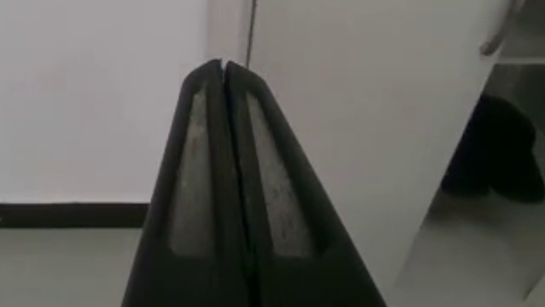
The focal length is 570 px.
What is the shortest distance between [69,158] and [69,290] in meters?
0.218

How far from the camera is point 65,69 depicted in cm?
76.7

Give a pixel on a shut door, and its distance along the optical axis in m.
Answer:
(388,83), 0.543 m

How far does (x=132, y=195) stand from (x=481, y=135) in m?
0.543

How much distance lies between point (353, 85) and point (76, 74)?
42.5 cm

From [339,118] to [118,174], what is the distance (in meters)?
0.491

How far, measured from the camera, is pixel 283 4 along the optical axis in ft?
1.494

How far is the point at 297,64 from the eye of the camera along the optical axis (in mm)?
502

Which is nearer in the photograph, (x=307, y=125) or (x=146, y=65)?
(x=307, y=125)

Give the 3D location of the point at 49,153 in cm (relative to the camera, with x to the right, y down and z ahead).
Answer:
(-35.4, 0.1, 87.1)

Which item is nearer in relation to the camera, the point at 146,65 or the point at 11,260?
the point at 146,65

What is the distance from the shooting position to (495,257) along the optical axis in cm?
94.4

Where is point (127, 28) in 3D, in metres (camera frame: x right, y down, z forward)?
(-0.195, -0.166, 0.738)

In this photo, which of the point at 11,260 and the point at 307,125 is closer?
the point at 307,125

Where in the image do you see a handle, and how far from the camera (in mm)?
[516,6], 503 mm

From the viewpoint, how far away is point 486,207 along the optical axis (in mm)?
993

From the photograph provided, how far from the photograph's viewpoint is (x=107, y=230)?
1.001 metres

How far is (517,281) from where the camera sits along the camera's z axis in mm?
912

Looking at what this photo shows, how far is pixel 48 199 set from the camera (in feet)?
3.091
